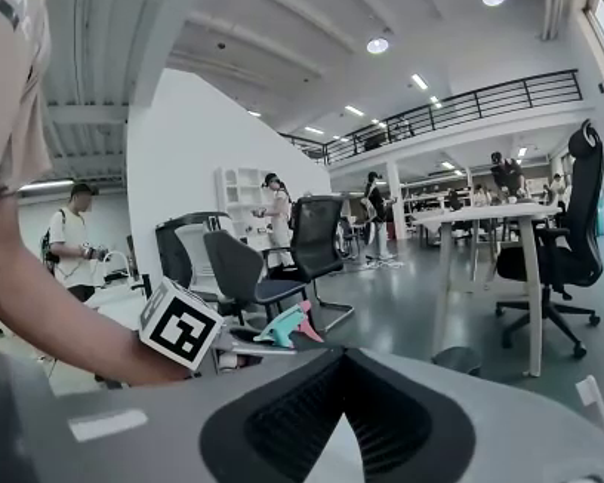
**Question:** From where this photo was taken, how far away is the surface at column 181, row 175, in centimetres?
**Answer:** 273 cm

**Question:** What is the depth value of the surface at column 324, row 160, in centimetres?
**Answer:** 697 cm

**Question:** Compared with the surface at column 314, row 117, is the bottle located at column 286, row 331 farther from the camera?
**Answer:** nope

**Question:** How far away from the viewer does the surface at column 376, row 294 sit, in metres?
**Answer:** 2.10 m

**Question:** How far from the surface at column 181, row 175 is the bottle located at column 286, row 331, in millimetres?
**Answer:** 3021 mm

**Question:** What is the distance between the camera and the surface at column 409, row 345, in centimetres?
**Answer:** 113 cm

